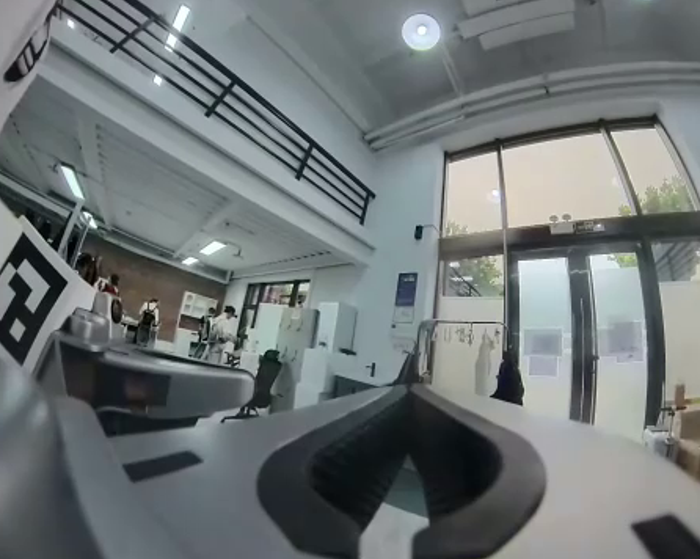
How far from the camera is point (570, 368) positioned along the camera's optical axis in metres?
1.627

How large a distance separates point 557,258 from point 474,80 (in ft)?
11.075

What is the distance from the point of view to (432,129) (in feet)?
10.446

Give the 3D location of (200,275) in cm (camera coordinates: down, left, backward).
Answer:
(-7.7, 411.5, -628.3)

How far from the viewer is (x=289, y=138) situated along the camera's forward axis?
2.744 meters

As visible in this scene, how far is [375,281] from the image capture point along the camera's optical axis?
3.321 metres

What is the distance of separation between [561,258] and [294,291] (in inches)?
181.99

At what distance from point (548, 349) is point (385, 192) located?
10.739 feet

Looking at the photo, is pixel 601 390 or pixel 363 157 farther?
pixel 363 157

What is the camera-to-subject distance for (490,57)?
241.6cm

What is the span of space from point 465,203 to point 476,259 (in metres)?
0.923

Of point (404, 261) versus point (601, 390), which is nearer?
point (601, 390)

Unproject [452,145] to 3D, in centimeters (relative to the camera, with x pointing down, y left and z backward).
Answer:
(-223.7, -160.3, -329.1)

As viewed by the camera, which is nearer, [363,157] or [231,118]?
[231,118]

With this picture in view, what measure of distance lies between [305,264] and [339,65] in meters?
3.635

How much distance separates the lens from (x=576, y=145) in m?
2.008

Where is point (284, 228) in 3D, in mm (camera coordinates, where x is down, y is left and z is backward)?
(-602, 794, -2863)

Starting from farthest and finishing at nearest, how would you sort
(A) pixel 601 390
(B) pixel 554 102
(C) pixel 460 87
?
(C) pixel 460 87
(B) pixel 554 102
(A) pixel 601 390

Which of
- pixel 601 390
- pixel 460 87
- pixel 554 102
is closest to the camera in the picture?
pixel 601 390

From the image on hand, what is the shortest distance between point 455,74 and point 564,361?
4.211m

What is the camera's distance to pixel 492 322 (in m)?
2.093

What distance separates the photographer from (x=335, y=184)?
3.368 m

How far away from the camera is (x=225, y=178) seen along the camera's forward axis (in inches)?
85.19
